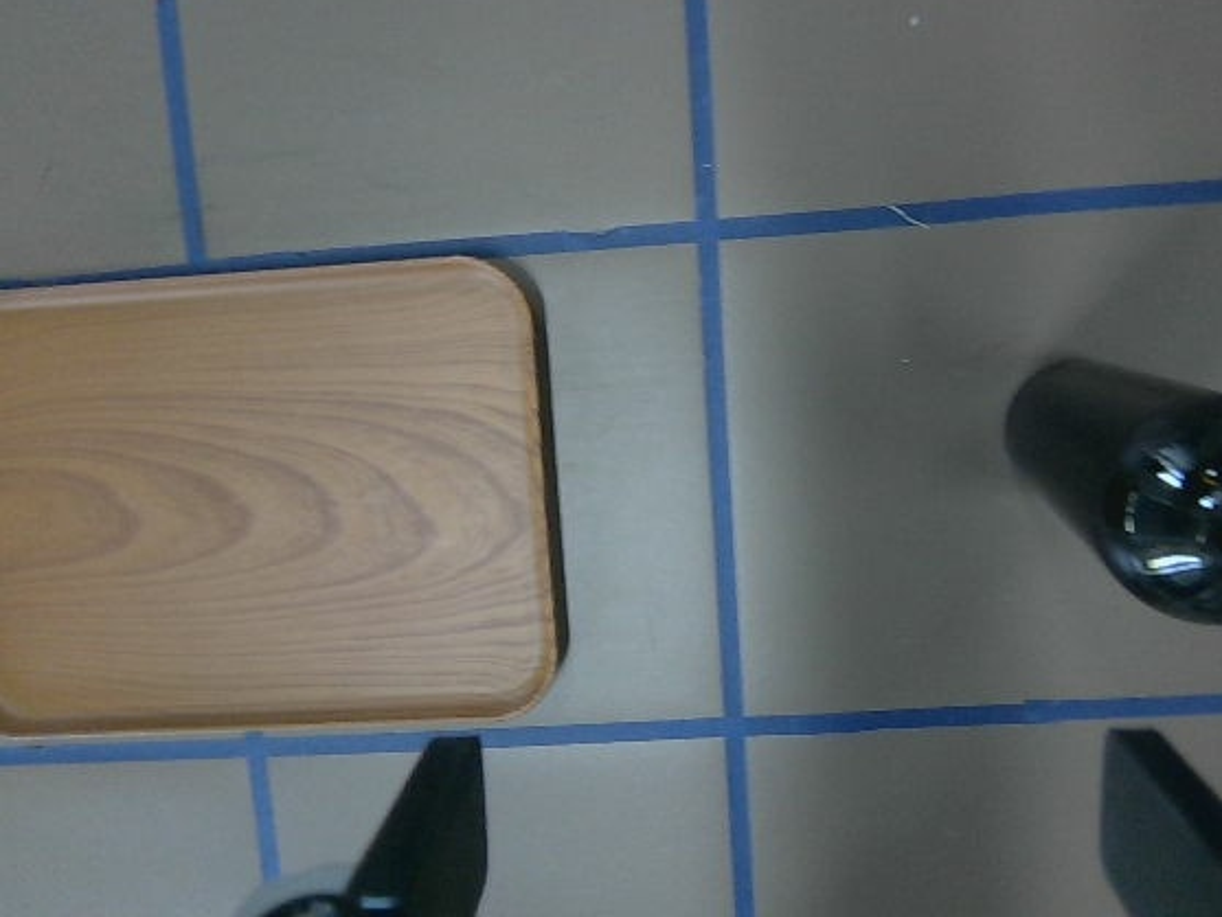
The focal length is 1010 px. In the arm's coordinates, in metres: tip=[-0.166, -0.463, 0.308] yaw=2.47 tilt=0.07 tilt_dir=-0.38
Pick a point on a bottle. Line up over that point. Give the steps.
Bottle: pixel (1201, 494)
Where the gripper would land: (782, 430)
Error right in the picture ≈ 0.123 m
Error up in the picture ≈ 0.009 m (measured in the arm's xy plane; from this camera angle, the point appears below the landing spot)
Picture right, in the arm's axes = (cos(yaw), sin(yaw)) = (cos(2.47), sin(2.47)) = (-0.783, 0.622)
Picture up, in the arm's axes = (-sin(yaw), cos(yaw)) = (-0.622, -0.783)
Move = error right · picture right + error up · picture up = 0.123 · (-0.783, 0.622) + 0.009 · (-0.622, -0.783) = (-0.102, 0.069) m
New position = tip + move = (-0.166, -0.463) + (-0.102, 0.069) = (-0.268, -0.394) m
Length of the move = √((-0.102)² + 0.069²) = 0.123 m
Lined up before moving (within 0.02 m)? 0.123 ≥ 0.02, so no
